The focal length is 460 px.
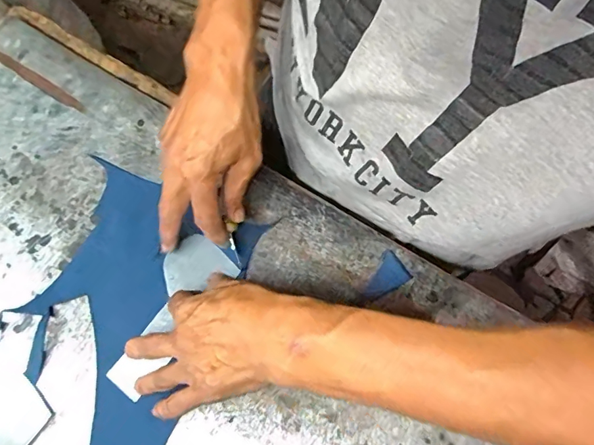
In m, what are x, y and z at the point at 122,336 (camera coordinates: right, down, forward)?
(-0.155, 0.101, 0.401)

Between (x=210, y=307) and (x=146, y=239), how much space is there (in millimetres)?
149

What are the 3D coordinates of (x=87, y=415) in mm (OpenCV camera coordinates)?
(-177, 163, 379)

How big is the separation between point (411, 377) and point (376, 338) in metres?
0.03

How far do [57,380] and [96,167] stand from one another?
0.20m

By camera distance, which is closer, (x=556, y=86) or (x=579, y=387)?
(x=579, y=387)

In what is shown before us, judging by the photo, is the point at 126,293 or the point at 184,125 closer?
the point at 184,125

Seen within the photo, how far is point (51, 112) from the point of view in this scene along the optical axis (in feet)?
1.54

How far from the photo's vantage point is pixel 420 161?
1.017 ft

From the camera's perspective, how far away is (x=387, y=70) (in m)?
0.29

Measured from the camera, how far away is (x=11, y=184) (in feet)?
1.47

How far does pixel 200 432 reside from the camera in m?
0.37

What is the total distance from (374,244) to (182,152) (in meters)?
0.19

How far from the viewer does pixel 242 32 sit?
334mm

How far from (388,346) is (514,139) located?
134 millimetres

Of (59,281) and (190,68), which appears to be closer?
(190,68)

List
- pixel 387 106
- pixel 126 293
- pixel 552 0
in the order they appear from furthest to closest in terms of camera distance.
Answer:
pixel 126 293 → pixel 387 106 → pixel 552 0

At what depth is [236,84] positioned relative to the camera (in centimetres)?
33.8

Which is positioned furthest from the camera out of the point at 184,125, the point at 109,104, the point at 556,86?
the point at 109,104

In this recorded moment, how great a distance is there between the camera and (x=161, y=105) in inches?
18.30

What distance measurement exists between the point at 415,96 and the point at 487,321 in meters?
0.22

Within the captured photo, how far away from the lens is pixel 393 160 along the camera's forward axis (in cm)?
32.7

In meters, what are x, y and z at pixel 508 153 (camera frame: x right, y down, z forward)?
(0.120, -0.039, 0.264)
